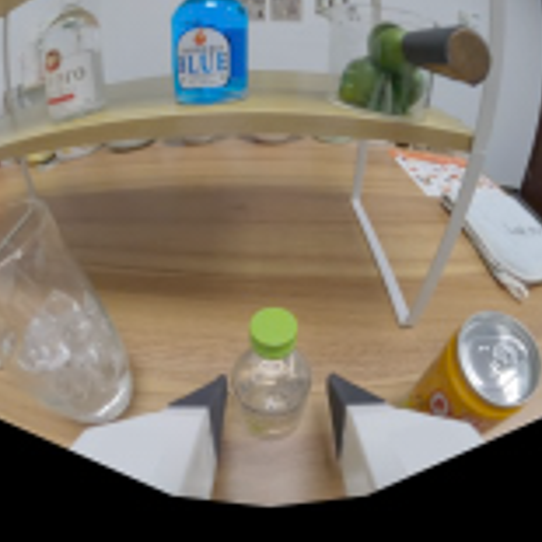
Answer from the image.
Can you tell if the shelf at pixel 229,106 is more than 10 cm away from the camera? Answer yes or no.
yes
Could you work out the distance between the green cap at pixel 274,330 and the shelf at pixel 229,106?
10.1 cm
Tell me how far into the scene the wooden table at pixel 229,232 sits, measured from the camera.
32.3 cm
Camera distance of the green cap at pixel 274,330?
10.5 cm
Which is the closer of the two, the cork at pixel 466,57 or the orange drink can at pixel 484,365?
the cork
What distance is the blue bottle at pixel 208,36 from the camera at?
10.5 cm
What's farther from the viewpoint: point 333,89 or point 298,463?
point 298,463
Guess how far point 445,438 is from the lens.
7.0 cm
